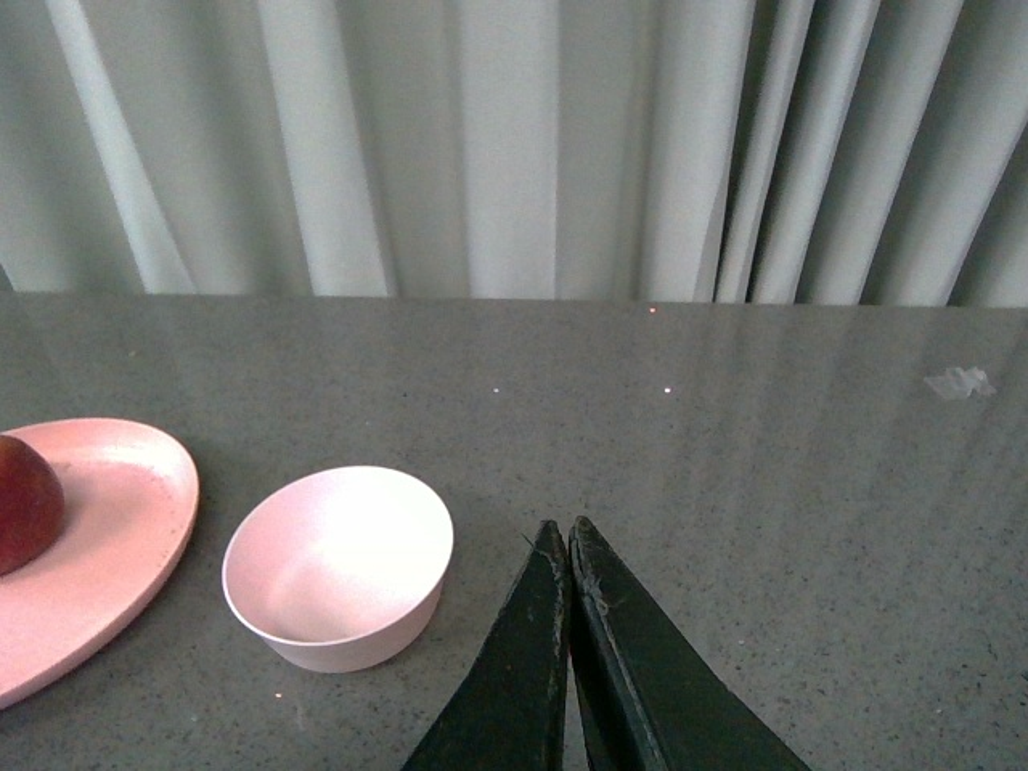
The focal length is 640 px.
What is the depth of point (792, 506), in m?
0.428
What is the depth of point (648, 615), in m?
0.077
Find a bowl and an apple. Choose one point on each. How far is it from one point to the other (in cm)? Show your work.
Bowl: at (333, 569), depth: about 38.0 cm
Apple: at (29, 485), depth: about 37.4 cm
Gap in the image plane: about 18.5 cm
Depth gap = 38.0 - 37.4 = 0.6 cm
Straight-line distance = sqrt(gap in the image plane^2 + depth gap^2) = sqrt(18.5^2 + 0.6^2) = 18.5 cm
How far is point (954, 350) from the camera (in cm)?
59.6
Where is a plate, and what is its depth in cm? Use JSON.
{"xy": [130, 482], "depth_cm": 44.2}
